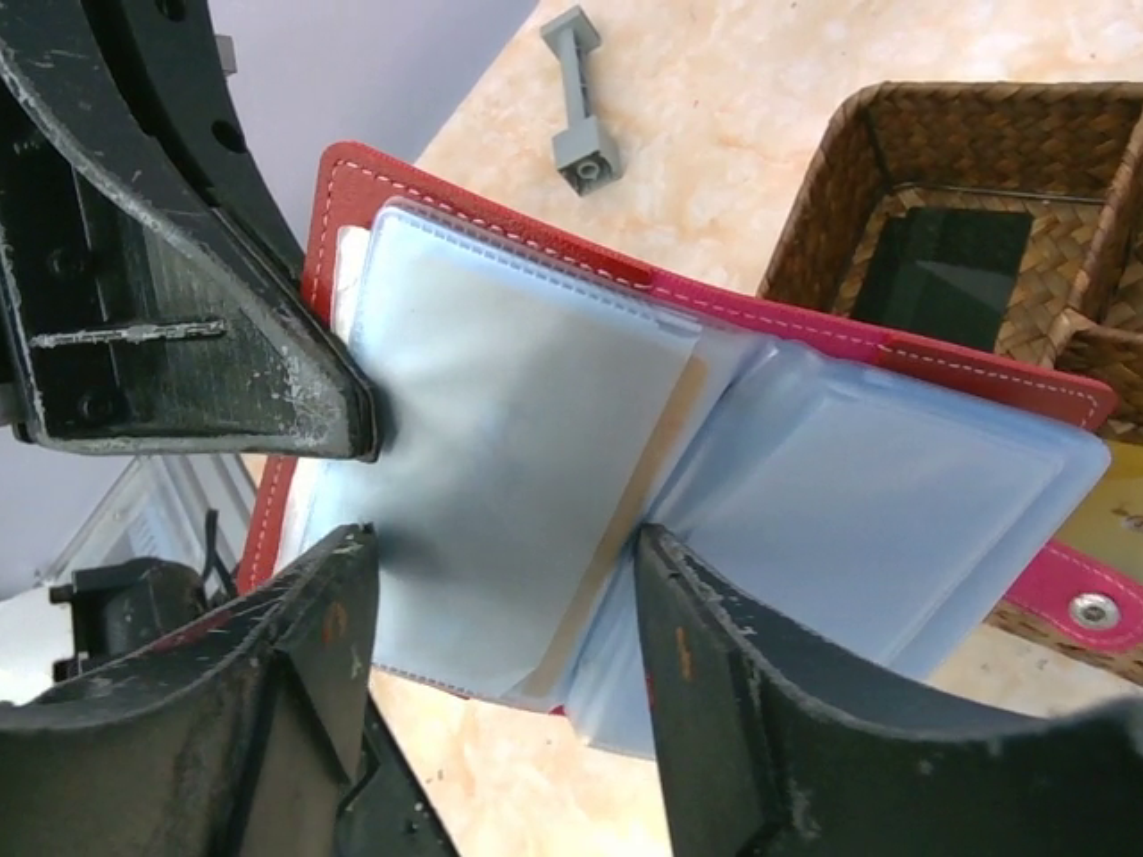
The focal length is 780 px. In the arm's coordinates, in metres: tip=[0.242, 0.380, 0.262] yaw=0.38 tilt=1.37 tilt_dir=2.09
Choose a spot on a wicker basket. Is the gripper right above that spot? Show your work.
Wicker basket: at (1134, 165)
Where the gripper would land: (501, 540)
Offset right in the image ≈ 0.153 m
Offset up in the image ≈ 0.151 m
Image right, in the arm's axes = (cos(yaw), sin(yaw)) = (cos(0.38), sin(0.38)) = (0.929, 0.371)
Image up, in the arm's axes = (-sin(yaw), cos(yaw)) = (-0.371, 0.929)
Move = offset right × image right + offset up × image up = 0.153 × (0.929, 0.371) + 0.151 × (-0.371, 0.929) = (0.086, 0.197) m
New position = tip + move = (0.242, 0.380) + (0.086, 0.197) = (0.328, 0.577) m
Length of the move = √(0.086² + 0.197²) = 0.215 m
Lined up (within 0.02 m)? 0.215 ≥ 0.02, so no
